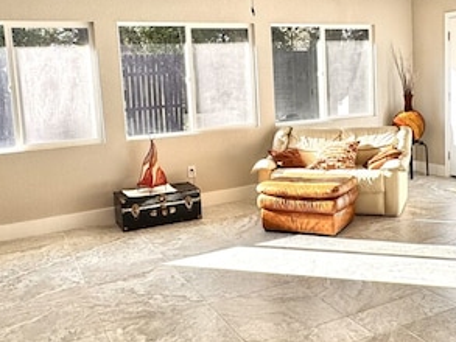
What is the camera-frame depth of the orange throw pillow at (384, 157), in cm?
528.5
